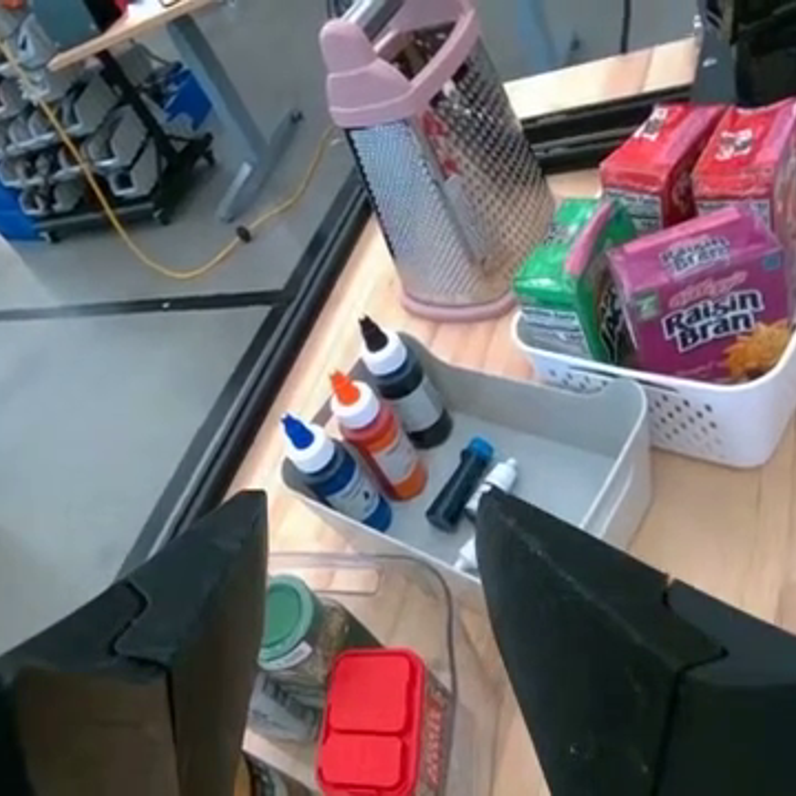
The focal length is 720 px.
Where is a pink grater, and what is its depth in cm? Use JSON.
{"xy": [421, 109], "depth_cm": 48.3}
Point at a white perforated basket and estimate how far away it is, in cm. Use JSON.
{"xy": [715, 421], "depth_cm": 37.4}
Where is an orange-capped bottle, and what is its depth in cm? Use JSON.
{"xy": [372, 430], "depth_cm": 45.1}
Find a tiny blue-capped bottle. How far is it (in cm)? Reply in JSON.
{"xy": [337, 478], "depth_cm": 44.8}
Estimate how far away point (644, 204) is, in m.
0.413
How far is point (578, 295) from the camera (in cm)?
38.6
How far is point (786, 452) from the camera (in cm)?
40.0
